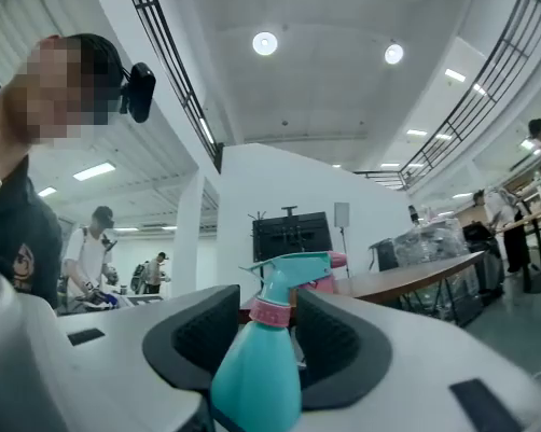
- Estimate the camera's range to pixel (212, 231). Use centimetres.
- approximately 463.8 centimetres
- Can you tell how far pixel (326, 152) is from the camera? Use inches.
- approximately 208.2 inches
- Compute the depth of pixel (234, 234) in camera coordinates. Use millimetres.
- approximately 2496 millimetres
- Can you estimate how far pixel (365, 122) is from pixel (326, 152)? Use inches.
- approximately 65.1 inches
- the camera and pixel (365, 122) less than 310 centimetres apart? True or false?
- false
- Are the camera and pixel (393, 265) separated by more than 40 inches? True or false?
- true
